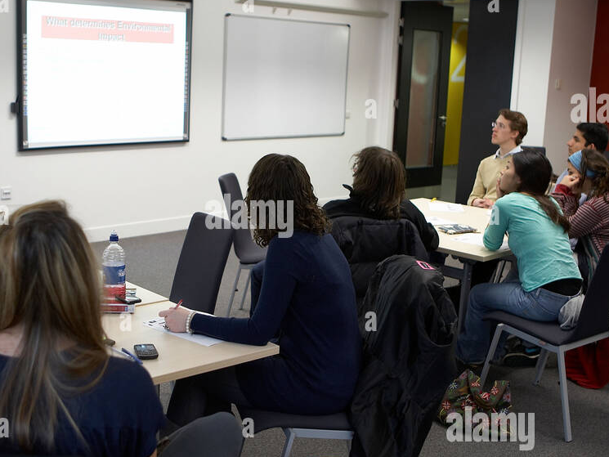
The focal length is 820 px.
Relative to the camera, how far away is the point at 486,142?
8.90 m

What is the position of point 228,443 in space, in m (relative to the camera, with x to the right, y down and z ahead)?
(-0.21, 0.59, 2.23)

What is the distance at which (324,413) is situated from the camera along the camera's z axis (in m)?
2.70

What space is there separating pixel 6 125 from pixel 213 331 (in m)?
4.57

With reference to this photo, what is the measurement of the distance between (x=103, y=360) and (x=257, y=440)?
2.11m

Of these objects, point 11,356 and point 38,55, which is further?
point 38,55

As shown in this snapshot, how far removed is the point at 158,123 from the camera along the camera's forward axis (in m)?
7.66

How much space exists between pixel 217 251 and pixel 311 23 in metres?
5.93

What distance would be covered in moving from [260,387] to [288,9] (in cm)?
651

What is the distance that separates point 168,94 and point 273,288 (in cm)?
541

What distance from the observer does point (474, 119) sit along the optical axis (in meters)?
8.99

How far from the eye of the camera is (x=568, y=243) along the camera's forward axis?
407cm

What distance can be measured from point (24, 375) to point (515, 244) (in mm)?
2949

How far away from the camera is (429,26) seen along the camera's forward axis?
10159mm

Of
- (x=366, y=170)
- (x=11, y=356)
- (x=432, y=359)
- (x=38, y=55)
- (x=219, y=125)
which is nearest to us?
(x=11, y=356)

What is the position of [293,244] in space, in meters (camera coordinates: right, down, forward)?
(-0.04, 0.05, 2.60)

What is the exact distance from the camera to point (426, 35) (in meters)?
10.2

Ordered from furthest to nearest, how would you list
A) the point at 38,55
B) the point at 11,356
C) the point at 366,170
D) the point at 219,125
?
1. the point at 219,125
2. the point at 38,55
3. the point at 366,170
4. the point at 11,356

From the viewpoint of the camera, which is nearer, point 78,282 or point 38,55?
point 78,282

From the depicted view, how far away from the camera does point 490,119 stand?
8800 mm

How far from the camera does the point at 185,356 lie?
2.50m

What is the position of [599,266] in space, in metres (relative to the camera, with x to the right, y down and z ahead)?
(1.25, 0.16, 3.60)

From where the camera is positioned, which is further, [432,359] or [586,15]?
[586,15]
